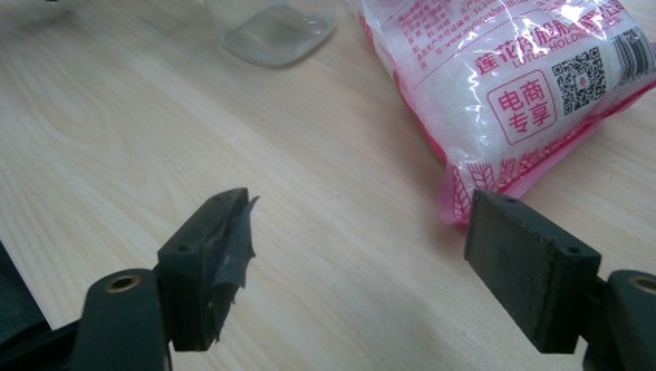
Input: Is the point at [175, 333] less than 5 centimetres from the camera? (yes/no)
Output: No
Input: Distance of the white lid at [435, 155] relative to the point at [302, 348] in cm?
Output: There isn't a white lid in this view.
Input: What is the true 3D distance from the point at [71, 61] to the bag at [514, 85] in cm?
Output: The distance is about 27.9 centimetres.
Input: How far into the scene is the point at [109, 135], counting from the camera in cm?
Output: The depth is 19.4 centimetres.
